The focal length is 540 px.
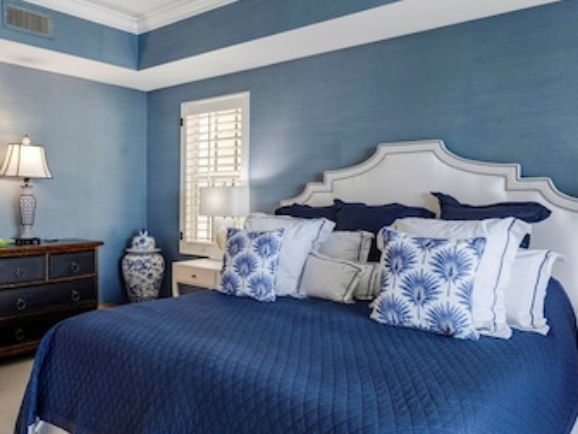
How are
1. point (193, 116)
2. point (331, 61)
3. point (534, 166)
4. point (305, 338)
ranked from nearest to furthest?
point (305, 338), point (534, 166), point (331, 61), point (193, 116)

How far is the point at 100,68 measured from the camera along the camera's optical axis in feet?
13.7

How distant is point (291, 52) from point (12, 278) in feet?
8.57

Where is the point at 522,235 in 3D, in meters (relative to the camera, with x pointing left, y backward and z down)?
(-1.07, -2.76, 0.08)

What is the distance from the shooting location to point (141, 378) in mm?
2067

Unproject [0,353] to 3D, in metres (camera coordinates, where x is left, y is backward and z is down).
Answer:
(2.04, -3.63, 0.97)

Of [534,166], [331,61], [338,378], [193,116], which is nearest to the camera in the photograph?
[338,378]

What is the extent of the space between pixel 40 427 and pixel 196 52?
2.71m

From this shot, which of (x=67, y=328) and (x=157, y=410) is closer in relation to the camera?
(x=157, y=410)

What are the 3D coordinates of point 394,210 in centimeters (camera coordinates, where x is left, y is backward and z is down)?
(-62, -341, -4)

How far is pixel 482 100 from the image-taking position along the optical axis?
135 inches

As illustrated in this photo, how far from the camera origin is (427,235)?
281 centimetres

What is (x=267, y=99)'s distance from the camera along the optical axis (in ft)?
14.3

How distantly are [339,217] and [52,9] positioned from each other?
2526mm

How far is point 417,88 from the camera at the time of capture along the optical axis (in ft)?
12.0

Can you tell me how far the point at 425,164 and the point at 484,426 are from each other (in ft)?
6.98

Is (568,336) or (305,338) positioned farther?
(568,336)

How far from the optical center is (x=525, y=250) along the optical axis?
2894 millimetres

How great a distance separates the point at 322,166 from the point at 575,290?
68.3 inches

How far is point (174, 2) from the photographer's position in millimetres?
3899

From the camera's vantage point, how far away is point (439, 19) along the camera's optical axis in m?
3.39

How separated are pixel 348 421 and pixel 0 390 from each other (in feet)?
8.75

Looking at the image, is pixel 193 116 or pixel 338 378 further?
pixel 193 116
